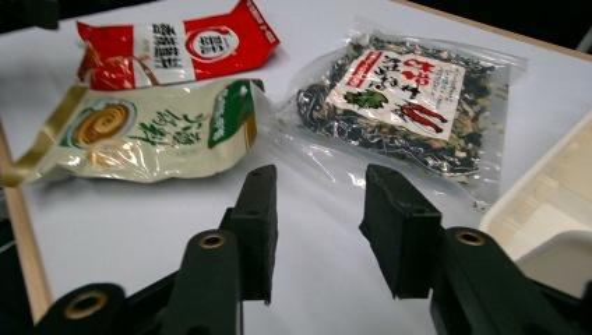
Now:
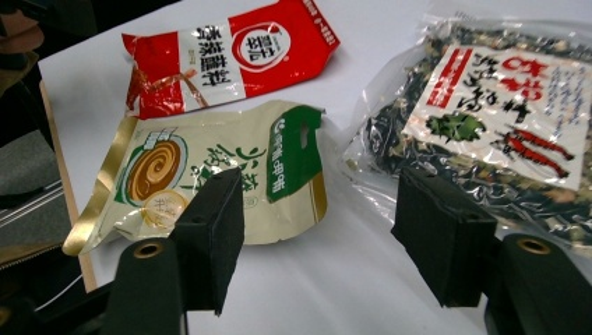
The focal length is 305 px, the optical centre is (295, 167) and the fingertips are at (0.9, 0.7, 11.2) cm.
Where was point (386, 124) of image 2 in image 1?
[312, 95]
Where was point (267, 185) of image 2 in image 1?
[209, 137]
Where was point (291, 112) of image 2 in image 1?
[234, 85]
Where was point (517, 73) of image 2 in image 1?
[413, 68]
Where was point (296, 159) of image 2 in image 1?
[235, 114]
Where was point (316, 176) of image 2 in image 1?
[249, 118]
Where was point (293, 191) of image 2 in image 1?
[230, 135]
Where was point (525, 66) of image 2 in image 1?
[419, 65]
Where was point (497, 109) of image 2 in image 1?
[397, 89]
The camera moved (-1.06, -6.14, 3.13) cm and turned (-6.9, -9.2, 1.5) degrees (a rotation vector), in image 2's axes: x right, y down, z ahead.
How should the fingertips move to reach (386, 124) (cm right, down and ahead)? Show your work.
Same point in image 1: (312, 95)
Lens distortion: small
Without the rotation = (312, 95) rotated by (6.9, 9.2, -1.5) degrees = (361, 52)
Shift in y = 52 − 124 = -72 px
Pixels from centre = 52 − 167 = -115 px
Depth = (focal length × move down − pixels from centre × move ahead) ÷ shift = (305 × (-6.14) − (-115) × 3.13) ÷ (-72) = (-1872.7 − (-359.95)) ÷ (-72) = -1512.75 ÷ (-72) = 21.0 cm
Right of the camera = (x − centre x) × depth ÷ focal length = (386 − 295) × 21.0 ÷ 305 = 6.3 cm
Down from the camera = (y − centre y) × depth ÷ focal length = (124 − 167) × 21.0 ÷ 305 = -3.0 cm
From the fingertips = (right, down, depth) − fingertips = (6.3, -3.0, 21.0) − (0.9, 0.7, 11.2) = (5.4, -3.7, 9.8) cm
Between the fingers? no
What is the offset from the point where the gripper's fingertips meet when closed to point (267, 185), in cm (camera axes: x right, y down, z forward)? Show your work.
Same point in image 1: (209, 137)
Lens distortion: small
Without the rotation = (209, 137) rotated by (6.9, 9.2, -1.5) degrees = (258, 102)
Shift in y = 102 − 185 = -83 px
Pixels from centre = 102 − 167 = -65 px
Depth = (focal length × move down − pixels from centre × move ahead) ÷ shift = (305 × (-6.14) − (-65) × 3.13) ÷ (-83) = (-1872.7 − (-203.45)) ÷ (-83) = -1669.25 ÷ (-83) = 20.1 cm
Right of the camera = (x − centre x) × depth ÷ focal length = (267 − 295) × 20.1 ÷ 305 = -1.8 cm
Down from the camera = (y − centre y) × depth ÷ focal length = (185 − 167) × 20.1 ÷ 305 = 1.2 cm
From the fingertips = (right, down, depth) − fingertips = (-1.8, 1.2, 20.1) − (0.9, 0.7, 11.2) = (-2.7, 0.5, 8.9) cm
Between the fingers? no
